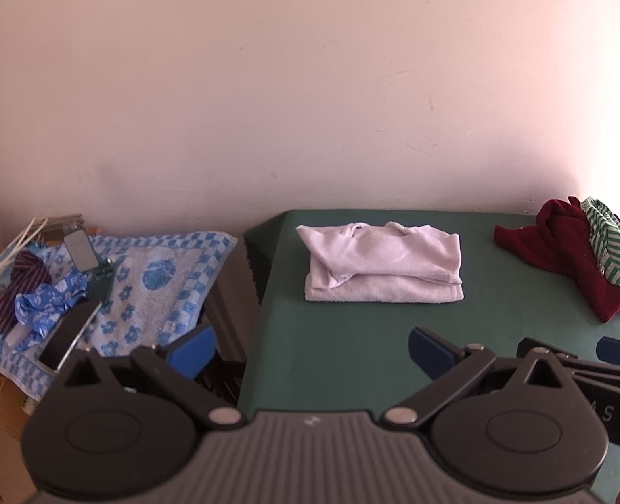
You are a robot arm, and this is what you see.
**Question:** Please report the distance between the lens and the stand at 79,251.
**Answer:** 17.7 in.

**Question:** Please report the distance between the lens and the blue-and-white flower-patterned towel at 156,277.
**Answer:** 19.8 in.

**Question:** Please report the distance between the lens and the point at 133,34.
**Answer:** 15.4 in.

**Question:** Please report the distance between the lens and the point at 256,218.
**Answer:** 26.1 in.

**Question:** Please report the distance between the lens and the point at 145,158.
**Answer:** 22.6 in.

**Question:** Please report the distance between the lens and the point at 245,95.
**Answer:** 19.3 in.

